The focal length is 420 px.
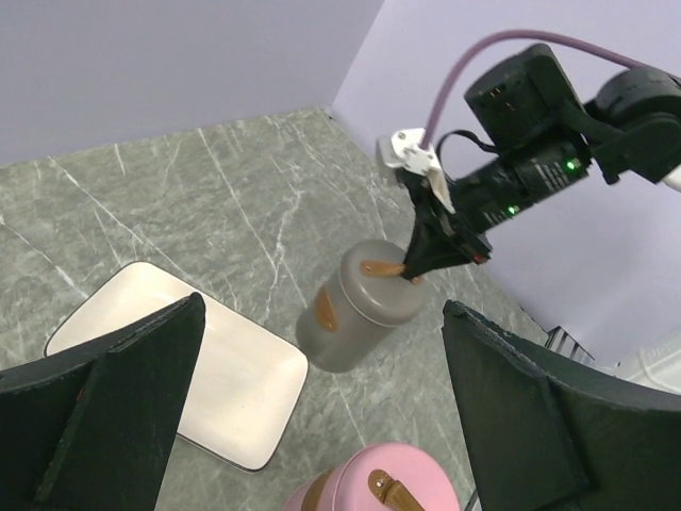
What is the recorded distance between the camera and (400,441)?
0.539 m

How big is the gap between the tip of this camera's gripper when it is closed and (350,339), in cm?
35.0

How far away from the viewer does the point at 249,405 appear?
46.8 cm

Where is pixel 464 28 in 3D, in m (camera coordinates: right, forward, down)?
(0.230, 0.759, -0.423)

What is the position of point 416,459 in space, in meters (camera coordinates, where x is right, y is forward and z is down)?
(0.065, 0.347, 0.168)

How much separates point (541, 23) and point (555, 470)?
0.806m

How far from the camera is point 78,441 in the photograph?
3.12 inches

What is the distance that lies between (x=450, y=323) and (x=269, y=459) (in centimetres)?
35.9

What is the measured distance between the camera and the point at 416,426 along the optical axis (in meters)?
0.563

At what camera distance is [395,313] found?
1.476 feet

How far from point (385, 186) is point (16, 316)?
0.662 meters

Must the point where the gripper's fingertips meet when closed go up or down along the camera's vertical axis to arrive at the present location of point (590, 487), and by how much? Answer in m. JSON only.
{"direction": "down", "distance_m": 0.019}

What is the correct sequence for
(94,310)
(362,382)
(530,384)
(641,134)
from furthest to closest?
(362,382) > (94,310) > (641,134) > (530,384)

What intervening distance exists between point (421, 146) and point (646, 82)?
17.2 centimetres

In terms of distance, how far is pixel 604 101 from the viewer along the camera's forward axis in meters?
0.329

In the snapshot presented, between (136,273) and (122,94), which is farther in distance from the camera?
(122,94)

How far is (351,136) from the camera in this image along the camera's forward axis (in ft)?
3.263

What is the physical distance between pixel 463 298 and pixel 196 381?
19.88 inches

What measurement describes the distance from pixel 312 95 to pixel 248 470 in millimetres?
753

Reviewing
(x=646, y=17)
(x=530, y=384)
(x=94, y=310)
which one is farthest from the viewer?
(x=646, y=17)

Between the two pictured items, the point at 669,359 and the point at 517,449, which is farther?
the point at 669,359

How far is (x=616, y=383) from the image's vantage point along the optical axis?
79 millimetres

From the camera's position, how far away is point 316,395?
1.720 feet

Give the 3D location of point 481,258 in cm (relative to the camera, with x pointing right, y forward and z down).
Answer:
(14.2, 41.5, 0.0)

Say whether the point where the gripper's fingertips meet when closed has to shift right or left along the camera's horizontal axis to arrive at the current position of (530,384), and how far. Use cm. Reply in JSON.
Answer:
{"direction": "right", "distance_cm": 4.3}

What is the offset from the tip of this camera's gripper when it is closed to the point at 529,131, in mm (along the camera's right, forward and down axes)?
(160, 185, -120)

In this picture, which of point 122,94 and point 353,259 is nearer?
point 353,259
